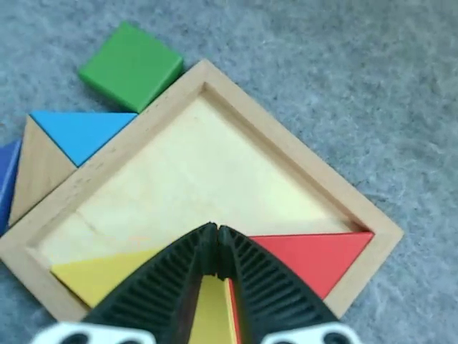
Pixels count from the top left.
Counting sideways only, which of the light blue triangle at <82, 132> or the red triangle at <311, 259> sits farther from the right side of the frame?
the light blue triangle

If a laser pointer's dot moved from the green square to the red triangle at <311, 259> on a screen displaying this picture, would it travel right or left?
right

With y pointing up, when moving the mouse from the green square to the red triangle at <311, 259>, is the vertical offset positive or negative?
negative

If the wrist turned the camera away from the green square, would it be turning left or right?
right

